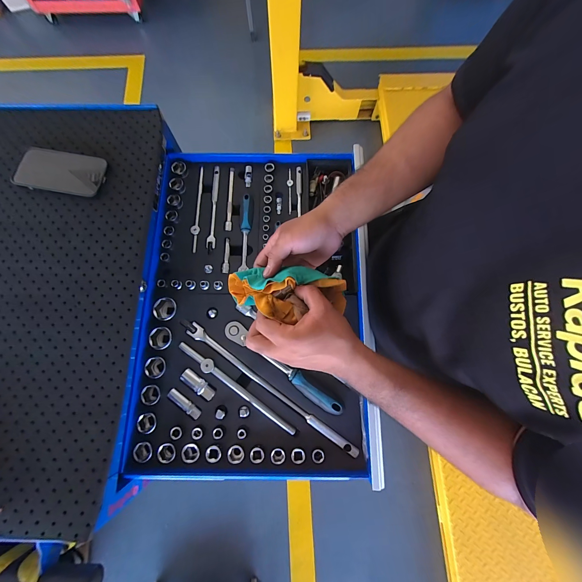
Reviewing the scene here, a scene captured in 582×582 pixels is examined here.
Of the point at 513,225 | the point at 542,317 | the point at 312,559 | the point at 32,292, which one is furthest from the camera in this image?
the point at 312,559

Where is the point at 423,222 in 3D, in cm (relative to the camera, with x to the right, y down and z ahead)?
(14.2, -7.3, 28.5)

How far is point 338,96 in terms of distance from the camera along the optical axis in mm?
1585

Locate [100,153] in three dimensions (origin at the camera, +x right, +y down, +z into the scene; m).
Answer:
(-0.335, -0.242, 0.469)

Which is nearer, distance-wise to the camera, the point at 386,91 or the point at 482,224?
the point at 482,224

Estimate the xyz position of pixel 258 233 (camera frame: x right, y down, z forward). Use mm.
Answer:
(-64, -111, 519)

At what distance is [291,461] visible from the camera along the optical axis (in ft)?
1.38

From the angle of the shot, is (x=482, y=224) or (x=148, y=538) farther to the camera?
(x=148, y=538)

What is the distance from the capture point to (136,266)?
1.402 ft

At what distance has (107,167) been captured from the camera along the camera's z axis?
1.508 feet

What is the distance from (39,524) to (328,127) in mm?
2021

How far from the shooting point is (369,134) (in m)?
1.76

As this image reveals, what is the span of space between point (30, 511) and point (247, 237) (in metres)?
0.50

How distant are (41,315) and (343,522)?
1425 mm

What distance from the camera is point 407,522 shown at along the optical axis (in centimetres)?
119.9

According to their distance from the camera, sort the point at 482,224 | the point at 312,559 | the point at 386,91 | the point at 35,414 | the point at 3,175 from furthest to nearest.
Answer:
the point at 386,91
the point at 312,559
the point at 3,175
the point at 35,414
the point at 482,224

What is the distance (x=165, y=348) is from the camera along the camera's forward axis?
469mm

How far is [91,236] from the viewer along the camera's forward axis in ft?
1.44

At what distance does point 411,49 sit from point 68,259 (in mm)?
2773

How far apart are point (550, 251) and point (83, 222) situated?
592 millimetres

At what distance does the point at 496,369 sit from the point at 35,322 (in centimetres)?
59.2

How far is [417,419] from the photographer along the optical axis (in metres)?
0.30

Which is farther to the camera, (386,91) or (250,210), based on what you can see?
(386,91)
